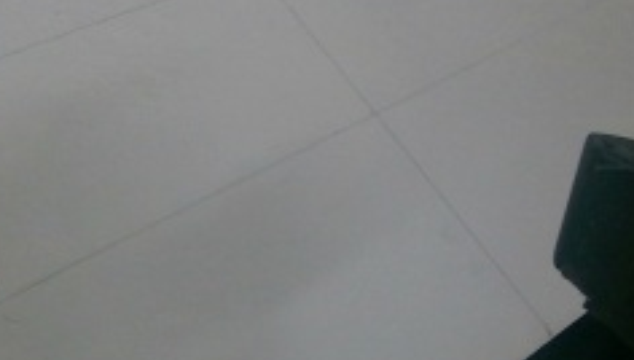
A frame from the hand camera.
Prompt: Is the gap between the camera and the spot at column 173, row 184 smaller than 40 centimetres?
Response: yep

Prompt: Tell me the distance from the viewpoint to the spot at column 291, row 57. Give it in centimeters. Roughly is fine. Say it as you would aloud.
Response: twenty-six centimetres

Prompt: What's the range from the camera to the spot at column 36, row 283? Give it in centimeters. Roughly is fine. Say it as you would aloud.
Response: eighteen centimetres

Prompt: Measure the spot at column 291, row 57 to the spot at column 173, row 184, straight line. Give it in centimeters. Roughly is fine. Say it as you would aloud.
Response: eight centimetres

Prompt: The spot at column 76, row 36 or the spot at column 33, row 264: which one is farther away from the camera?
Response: the spot at column 76, row 36

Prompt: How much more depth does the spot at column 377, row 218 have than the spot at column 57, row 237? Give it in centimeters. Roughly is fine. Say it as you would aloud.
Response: four centimetres

